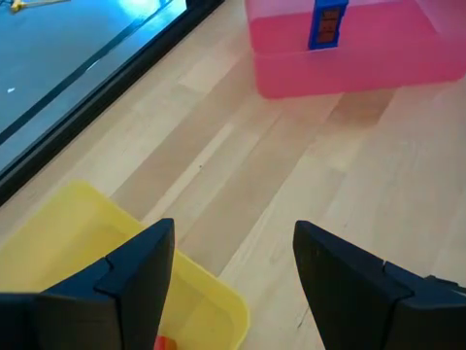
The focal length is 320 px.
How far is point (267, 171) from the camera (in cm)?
32.2
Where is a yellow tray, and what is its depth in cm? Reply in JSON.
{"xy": [81, 227], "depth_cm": 30.1}
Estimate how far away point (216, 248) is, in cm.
28.6
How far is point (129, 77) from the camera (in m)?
0.41
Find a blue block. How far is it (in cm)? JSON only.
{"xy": [322, 37], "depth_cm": 38.9}
